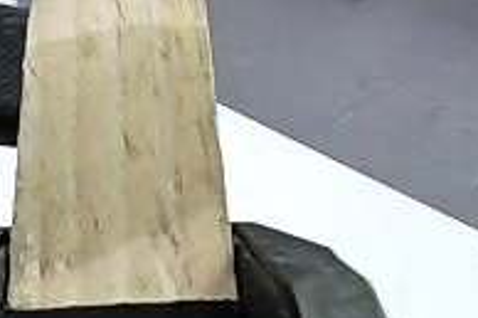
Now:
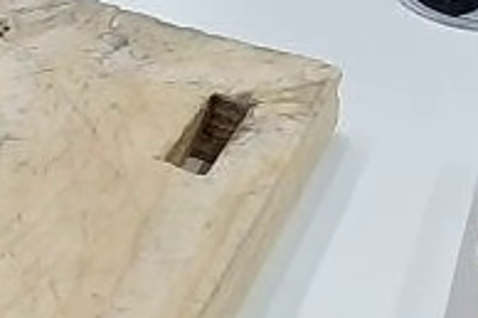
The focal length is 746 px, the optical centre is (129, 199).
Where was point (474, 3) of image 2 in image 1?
out of view
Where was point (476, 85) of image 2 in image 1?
out of view
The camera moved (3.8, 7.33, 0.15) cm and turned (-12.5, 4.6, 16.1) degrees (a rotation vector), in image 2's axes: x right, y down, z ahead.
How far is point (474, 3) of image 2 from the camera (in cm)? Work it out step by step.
In image 1: out of view, so can't triangulate
Depth by eye: about 31.8 cm
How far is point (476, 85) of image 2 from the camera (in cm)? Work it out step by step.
In image 1: out of view, so can't triangulate
Depth by eye: about 27.6 cm
